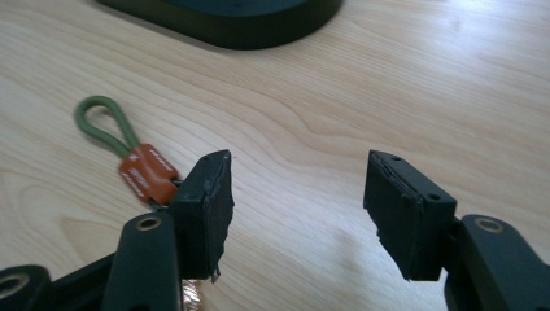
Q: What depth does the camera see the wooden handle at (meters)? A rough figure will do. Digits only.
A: Not in frame.
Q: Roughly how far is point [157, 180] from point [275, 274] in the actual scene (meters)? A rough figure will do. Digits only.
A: 0.08
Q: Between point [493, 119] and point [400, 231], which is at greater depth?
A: point [493, 119]
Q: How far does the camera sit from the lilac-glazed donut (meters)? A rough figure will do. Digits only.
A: Not found.
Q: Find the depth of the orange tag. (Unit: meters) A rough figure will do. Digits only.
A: 0.16
